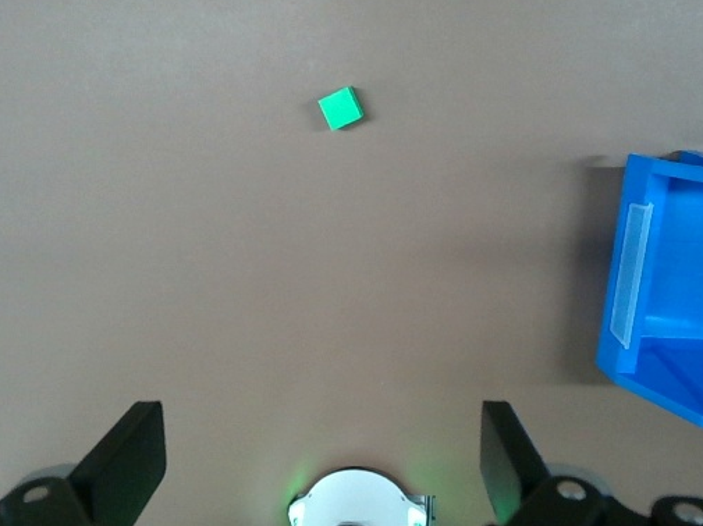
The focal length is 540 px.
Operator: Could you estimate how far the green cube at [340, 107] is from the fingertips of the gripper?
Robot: 44.6 centimetres
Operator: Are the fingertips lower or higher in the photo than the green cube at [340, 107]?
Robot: lower
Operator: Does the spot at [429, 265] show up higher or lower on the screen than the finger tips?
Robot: higher
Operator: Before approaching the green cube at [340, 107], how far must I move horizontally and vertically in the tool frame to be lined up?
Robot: left by 0.8 centimetres / up by 15.7 centimetres
